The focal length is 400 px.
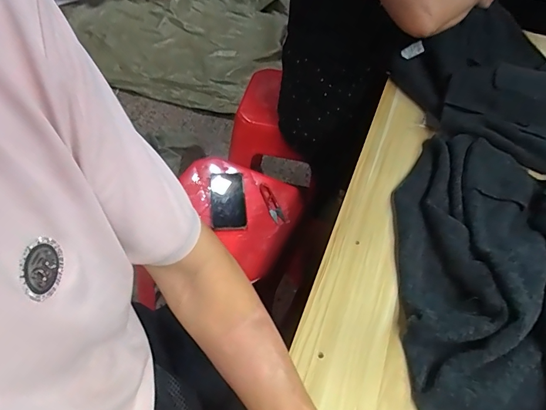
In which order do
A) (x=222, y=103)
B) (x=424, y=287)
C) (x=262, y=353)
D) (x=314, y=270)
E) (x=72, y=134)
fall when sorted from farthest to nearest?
(x=222, y=103), (x=314, y=270), (x=424, y=287), (x=262, y=353), (x=72, y=134)

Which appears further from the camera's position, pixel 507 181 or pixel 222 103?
pixel 222 103

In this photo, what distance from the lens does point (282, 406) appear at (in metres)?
0.359

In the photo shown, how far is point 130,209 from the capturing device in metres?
0.309

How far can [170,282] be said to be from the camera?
0.386 metres

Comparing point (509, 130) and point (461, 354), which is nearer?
point (461, 354)

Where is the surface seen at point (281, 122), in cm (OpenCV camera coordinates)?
(2.3, -21.9, 106.3)

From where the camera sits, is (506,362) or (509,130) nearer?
(506,362)

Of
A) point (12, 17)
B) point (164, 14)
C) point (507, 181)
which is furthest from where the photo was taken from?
point (164, 14)

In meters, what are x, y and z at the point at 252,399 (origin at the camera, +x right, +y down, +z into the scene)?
(-0.019, 0.179, 0.368)

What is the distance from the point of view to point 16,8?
214mm

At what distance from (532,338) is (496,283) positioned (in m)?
0.072

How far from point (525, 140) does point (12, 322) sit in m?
0.803

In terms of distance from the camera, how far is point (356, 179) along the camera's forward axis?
729 mm

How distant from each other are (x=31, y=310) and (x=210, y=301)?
0.563 ft

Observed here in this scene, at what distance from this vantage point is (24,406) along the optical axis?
0.798ft

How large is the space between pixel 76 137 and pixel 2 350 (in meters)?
0.128

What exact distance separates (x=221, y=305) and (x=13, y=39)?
0.264 meters

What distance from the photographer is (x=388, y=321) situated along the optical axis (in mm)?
513

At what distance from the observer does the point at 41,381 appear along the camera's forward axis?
0.844 ft

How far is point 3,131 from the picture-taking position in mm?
208

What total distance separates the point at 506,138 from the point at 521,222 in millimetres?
207

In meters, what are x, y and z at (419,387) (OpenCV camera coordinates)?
(0.165, 0.205, 0.450)
